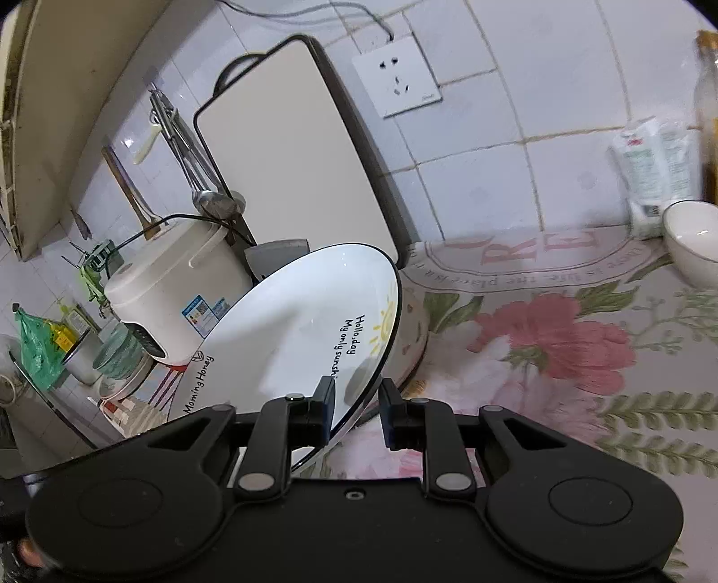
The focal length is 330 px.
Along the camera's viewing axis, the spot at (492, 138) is 357 millimeters out.
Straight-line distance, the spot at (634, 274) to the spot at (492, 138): 239 millimeters.
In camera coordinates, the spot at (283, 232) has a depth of 554 millimeters.
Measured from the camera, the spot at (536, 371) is 266 millimeters away.
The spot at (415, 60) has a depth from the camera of 315 millimeters.
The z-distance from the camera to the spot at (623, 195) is 315 millimeters.
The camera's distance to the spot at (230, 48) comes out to 372 millimeters.
